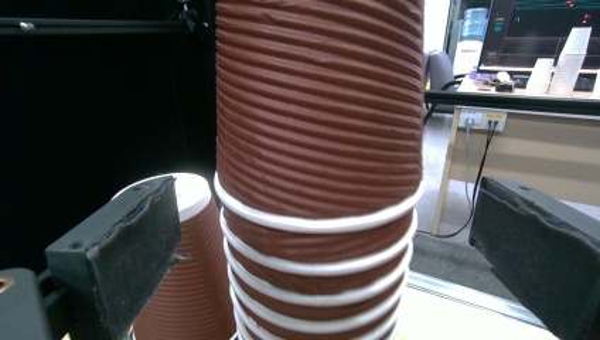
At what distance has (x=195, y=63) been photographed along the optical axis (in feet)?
4.261

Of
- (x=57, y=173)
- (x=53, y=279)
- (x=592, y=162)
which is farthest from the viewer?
(x=592, y=162)

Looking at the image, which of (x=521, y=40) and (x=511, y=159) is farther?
(x=521, y=40)

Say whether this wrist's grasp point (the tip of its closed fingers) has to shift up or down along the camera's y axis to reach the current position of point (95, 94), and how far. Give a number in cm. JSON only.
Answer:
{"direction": "up", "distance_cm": 24.9}

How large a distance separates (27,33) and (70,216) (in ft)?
1.745

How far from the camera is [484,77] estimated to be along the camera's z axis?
149.0 centimetres

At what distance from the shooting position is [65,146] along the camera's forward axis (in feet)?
3.059

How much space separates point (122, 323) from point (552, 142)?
1587 millimetres

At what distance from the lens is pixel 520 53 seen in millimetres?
1491

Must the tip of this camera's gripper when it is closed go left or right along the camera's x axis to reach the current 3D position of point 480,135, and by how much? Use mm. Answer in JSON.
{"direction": "right", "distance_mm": 787}

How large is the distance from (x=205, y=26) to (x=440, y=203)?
1.370 meters

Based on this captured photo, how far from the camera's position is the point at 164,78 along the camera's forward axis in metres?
1.200

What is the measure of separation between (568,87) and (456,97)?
62.1cm

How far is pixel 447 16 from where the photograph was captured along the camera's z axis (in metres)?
4.035

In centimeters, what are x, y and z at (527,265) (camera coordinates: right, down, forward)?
(5.4, 2.3, 7.2)

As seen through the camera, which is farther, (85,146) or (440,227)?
(440,227)

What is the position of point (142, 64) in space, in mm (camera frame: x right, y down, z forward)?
(-566, -379, 1103)

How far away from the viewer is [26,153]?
851 mm

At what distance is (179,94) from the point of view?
1261 mm

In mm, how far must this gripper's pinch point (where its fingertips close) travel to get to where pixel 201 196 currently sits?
109

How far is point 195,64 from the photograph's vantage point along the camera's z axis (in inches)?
51.22

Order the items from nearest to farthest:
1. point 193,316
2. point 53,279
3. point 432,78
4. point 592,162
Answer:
point 53,279 → point 193,316 → point 592,162 → point 432,78

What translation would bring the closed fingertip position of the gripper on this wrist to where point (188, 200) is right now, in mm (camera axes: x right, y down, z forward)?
(-77, 12, 77)

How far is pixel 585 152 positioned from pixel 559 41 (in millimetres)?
573

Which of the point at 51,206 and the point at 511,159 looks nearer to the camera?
the point at 51,206

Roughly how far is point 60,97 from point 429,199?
6.361 ft

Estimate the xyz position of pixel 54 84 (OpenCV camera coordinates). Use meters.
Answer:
(-0.703, -0.245, 0.876)
